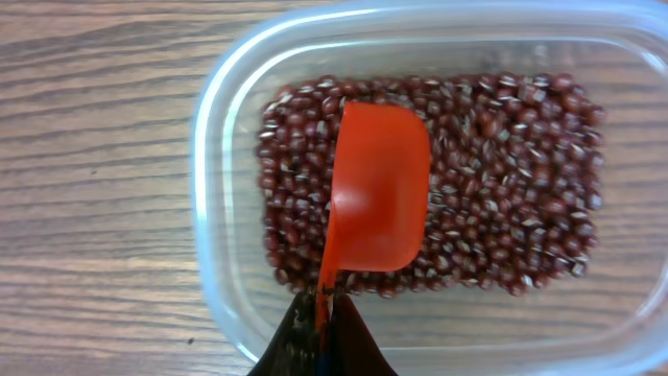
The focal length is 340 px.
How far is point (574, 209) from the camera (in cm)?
13.6
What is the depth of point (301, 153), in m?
0.135
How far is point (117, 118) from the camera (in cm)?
16.9
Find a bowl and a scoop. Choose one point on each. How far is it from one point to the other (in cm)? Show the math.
Bowl: at (586, 328), depth ~ 17.9 cm
Scoop: at (381, 162), depth ~ 10.3 cm
Difference in the image plane ~ 14.6 cm
Depth difference = 17.9 - 10.3 = 7.6 cm
Distance = sqrt(difference in the image plane**2 + depth difference**2) = sqrt(14.6**2 + 7.6**2) = 16.5 cm
